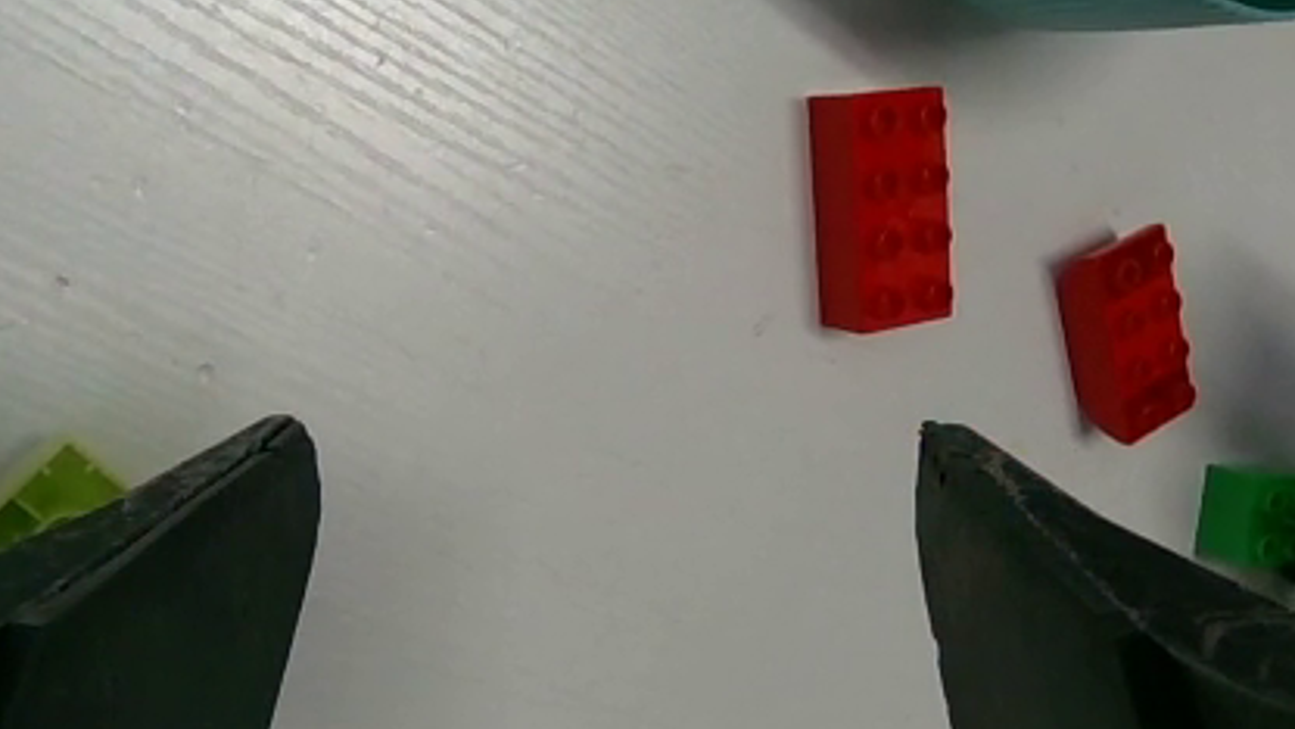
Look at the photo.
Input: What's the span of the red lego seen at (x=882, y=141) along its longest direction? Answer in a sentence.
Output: It measures roughly 6.1 cm.
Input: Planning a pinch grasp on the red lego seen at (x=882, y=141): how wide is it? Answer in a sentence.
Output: I'd estimate 3.6 cm.
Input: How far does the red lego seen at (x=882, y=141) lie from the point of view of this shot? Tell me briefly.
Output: Estimated at 32.0 cm.
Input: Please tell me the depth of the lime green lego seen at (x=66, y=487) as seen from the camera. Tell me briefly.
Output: Somewhere near 23.4 cm.
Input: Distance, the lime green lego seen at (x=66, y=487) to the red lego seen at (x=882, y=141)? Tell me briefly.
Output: Approximately 20.8 cm.
